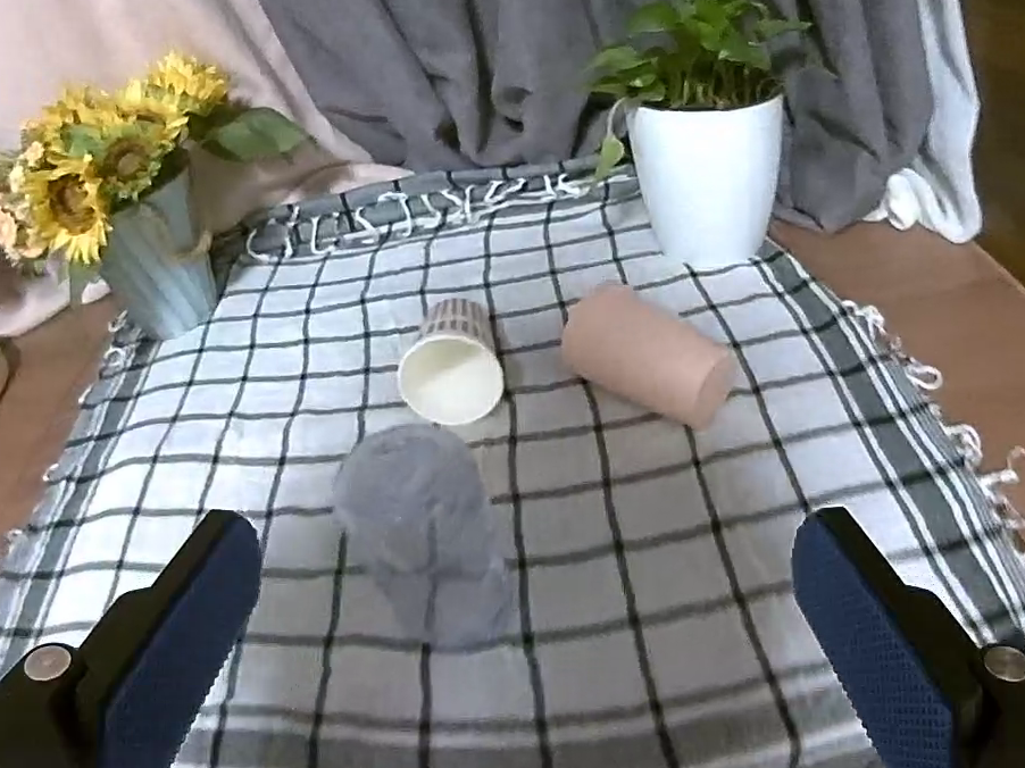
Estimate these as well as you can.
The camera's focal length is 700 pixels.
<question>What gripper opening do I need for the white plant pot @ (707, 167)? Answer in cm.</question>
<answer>Best guess: 12.0 centimeters.</answer>
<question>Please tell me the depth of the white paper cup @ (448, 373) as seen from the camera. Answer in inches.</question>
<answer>That's 18.9 inches.</answer>
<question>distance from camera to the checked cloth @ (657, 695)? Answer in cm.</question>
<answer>Maybe 30.5 centimeters.</answer>
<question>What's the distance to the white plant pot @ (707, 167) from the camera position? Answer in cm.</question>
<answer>Estimated at 54.7 centimeters.</answer>
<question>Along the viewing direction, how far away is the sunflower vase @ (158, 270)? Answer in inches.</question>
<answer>24.4 inches or so.</answer>
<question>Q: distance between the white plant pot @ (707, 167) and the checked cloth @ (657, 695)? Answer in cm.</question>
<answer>About 40.1 centimeters apart.</answer>
